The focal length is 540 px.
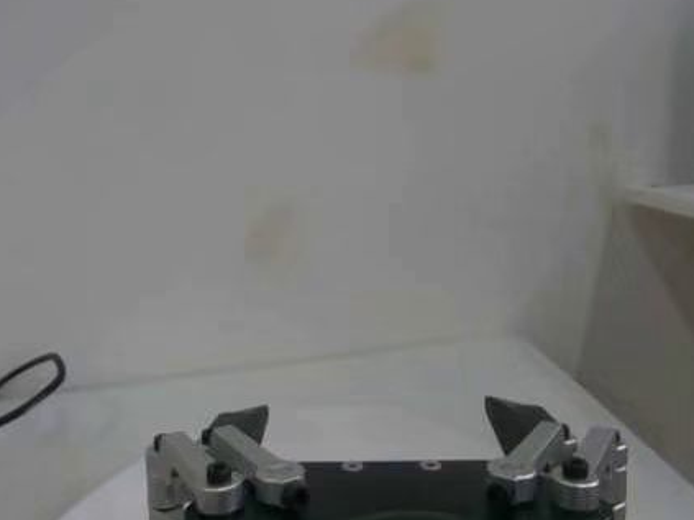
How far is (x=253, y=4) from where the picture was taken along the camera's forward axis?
51.2 centimetres

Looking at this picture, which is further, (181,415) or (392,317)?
(392,317)

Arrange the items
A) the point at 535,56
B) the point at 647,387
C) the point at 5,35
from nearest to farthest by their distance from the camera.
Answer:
the point at 5,35 < the point at 535,56 < the point at 647,387

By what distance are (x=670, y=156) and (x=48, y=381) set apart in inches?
28.12

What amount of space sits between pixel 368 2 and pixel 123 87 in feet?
0.80

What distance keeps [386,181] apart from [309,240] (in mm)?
100

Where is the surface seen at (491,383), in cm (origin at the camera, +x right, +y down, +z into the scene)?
(13.7, 11.7, 50.7)

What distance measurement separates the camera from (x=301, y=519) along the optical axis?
0.454 ft

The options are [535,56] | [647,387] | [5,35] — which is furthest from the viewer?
[647,387]

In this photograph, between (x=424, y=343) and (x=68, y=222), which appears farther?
(x=424, y=343)

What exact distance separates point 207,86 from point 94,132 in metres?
0.12

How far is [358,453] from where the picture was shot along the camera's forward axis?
40.2cm

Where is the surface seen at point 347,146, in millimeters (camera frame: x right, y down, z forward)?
(0, -113, 550)

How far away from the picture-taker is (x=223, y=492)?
0.455ft

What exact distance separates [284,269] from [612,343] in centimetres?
39.9

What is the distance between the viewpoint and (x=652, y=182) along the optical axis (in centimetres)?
59.9

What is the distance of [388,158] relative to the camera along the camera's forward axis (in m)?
0.56

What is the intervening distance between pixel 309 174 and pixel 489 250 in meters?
0.21

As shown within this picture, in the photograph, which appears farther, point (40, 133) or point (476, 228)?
point (476, 228)

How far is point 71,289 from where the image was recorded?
21.54 inches

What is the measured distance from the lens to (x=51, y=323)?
1.811 ft

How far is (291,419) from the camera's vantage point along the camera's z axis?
1.422 feet

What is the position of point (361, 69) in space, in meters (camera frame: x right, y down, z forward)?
(0.015, -0.185, 0.536)
